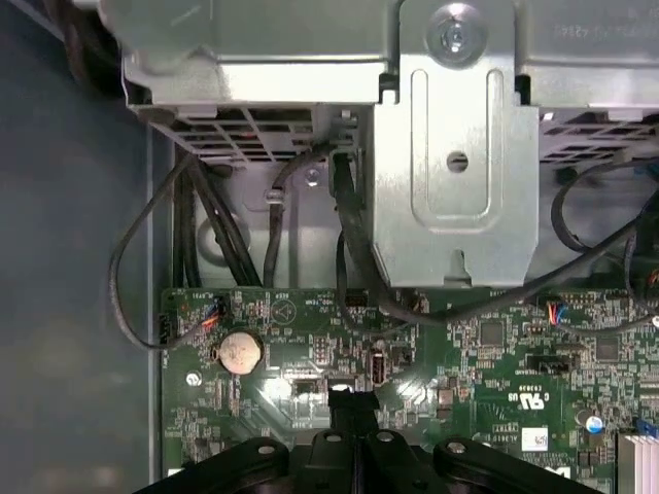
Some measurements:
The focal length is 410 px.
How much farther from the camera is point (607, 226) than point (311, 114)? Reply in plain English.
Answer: Point (607, 226) sits 8.4 centimetres further back.
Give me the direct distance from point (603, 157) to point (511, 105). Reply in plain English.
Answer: Around 10.5 centimetres, point to point.
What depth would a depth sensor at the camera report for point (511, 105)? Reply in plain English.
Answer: Roughly 11.8 centimetres.
